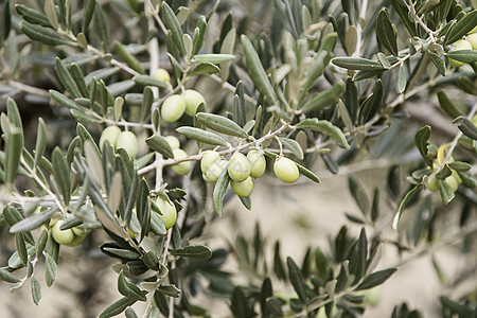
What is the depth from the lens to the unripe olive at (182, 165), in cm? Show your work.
Edges: (181, 149), (181, 175)
Real size across the line of sight ≈ 2.1 cm
Apparent size = 175 - 149 = 26 px
Focal length ≈ 1830 px
Depth = focal length · real size / apparent size = 1830 · 2.1 / 26 = 147.8 cm
